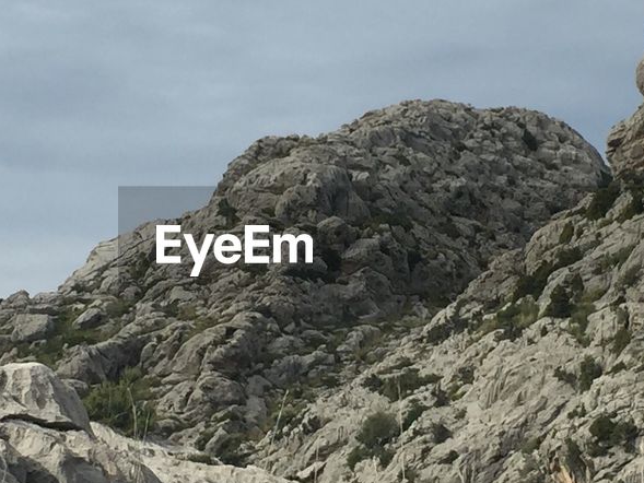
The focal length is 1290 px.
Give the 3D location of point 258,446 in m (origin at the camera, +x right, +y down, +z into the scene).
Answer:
(-2.66, 8.60, 54.25)

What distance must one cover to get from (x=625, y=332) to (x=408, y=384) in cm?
990

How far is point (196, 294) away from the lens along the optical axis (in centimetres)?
7222

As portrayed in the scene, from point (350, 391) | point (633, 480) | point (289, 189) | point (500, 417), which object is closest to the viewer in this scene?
point (633, 480)

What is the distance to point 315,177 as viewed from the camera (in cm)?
7513

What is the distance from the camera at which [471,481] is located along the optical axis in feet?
144

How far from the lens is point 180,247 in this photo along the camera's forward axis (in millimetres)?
78415

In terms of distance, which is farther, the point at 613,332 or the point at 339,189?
the point at 339,189

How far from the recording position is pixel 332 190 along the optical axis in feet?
248

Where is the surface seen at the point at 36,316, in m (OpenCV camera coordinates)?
(-16.56, 4.35, 75.20)

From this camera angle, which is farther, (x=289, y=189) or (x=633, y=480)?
(x=289, y=189)

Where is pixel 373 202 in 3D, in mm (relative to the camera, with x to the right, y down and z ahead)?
(3046, -2295, 76678)

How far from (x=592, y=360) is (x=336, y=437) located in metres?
10.9

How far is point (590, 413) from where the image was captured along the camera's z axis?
4279cm

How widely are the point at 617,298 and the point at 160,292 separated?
33239mm

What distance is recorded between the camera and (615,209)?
54602mm

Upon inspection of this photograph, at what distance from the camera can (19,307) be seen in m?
79.5

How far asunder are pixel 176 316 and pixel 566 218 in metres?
23.3

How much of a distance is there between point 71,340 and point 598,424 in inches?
1458

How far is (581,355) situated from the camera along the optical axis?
46.2 metres

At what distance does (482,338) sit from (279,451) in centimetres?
952

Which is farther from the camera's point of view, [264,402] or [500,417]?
[264,402]

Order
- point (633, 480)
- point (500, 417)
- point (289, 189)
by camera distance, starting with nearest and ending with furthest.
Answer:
point (633, 480)
point (500, 417)
point (289, 189)
